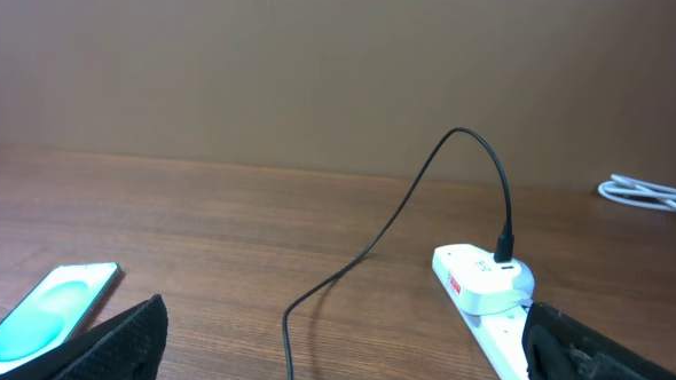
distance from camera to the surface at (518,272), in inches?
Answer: Roughly 12.3 inches.
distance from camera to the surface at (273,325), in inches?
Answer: Roughly 13.3 inches.
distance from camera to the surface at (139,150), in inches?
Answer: Roughly 27.6 inches.
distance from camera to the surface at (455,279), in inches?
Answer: Roughly 12.8 inches.
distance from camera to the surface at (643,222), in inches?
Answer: Roughly 19.7 inches.
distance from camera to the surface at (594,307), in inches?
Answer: Roughly 14.1 inches.
